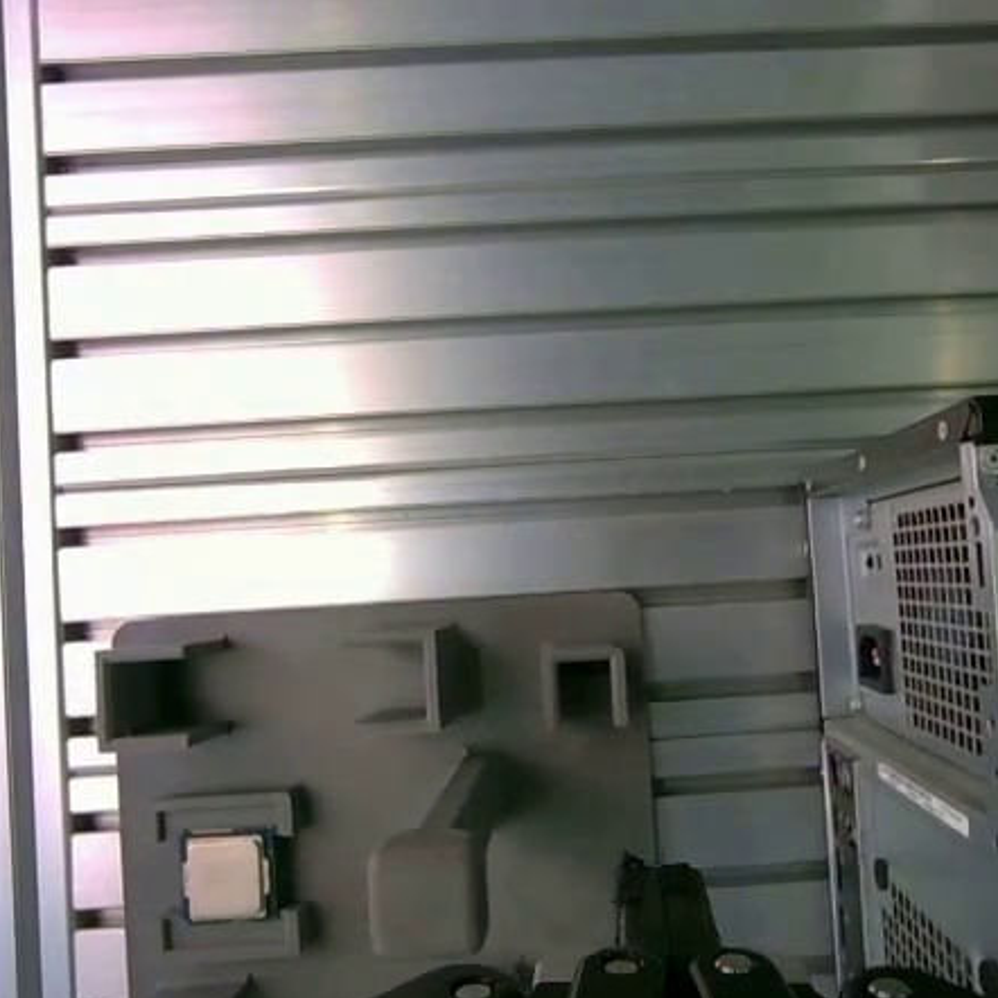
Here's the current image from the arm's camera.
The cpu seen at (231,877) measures 0.035 m across.
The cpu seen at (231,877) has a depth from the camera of 0.351 m.
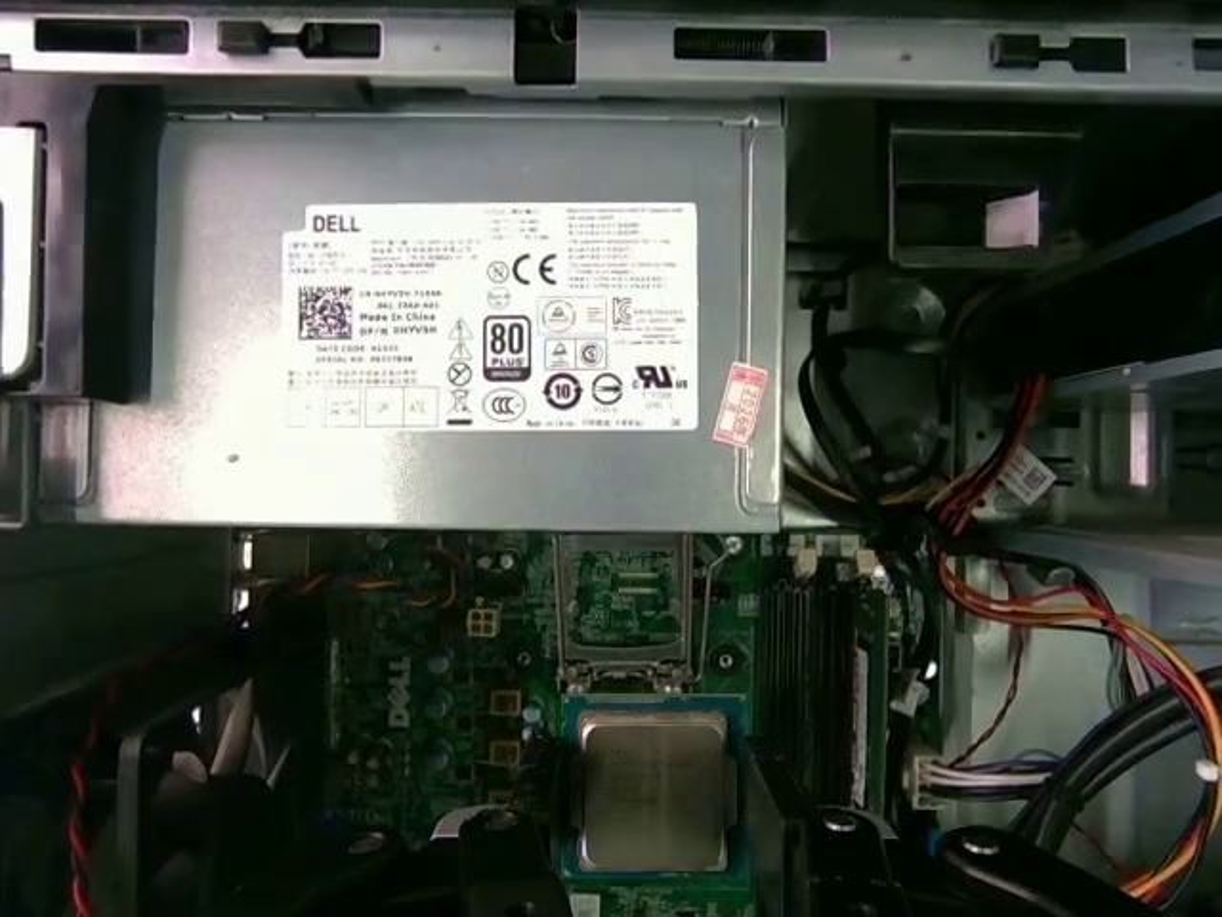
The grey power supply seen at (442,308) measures 0.079 m across.
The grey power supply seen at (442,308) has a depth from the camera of 0.141 m.
